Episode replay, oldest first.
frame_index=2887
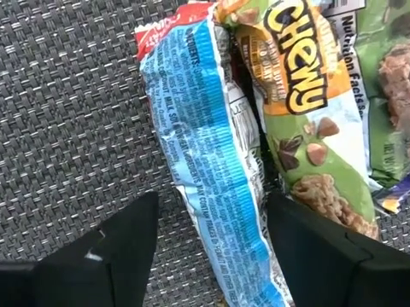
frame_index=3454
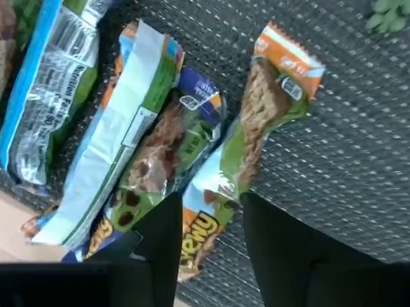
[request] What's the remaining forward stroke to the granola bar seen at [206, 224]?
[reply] 20 millimeters more.
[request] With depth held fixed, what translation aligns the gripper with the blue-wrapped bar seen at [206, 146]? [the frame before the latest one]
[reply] Translate 4 millimeters to the left and 28 millimeters up.
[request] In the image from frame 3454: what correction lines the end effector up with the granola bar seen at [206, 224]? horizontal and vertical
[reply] The offset is 1 millimeter to the left and 22 millimeters down.
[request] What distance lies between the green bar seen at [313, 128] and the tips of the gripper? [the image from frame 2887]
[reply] That's about 46 millimeters.
